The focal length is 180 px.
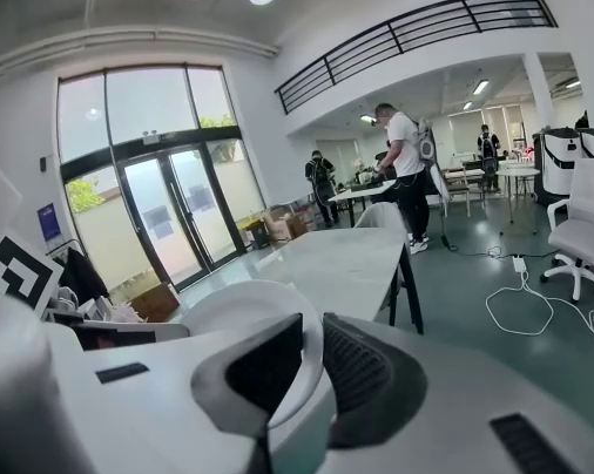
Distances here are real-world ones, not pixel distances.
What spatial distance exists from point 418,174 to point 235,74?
444.9 cm

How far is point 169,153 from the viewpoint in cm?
266.8

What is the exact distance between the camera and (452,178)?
223.8cm

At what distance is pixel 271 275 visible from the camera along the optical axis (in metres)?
0.74

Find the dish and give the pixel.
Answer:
(233, 309)

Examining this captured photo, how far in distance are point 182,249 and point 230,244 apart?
932mm

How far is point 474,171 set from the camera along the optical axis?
2021mm

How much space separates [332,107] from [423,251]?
3.36m

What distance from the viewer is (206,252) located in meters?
3.15

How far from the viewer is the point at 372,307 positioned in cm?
37.5

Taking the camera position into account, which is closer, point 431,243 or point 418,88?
point 431,243

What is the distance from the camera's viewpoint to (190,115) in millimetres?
2839

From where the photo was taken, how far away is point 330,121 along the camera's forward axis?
4.24m

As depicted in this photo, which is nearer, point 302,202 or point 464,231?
point 464,231

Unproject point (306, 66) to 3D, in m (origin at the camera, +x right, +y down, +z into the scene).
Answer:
(0.130, -3.820, 2.999)

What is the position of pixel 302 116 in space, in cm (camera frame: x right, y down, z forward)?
(7.7, -288.4, 373.3)

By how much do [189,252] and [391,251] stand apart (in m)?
3.31

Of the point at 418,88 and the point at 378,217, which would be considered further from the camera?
the point at 418,88
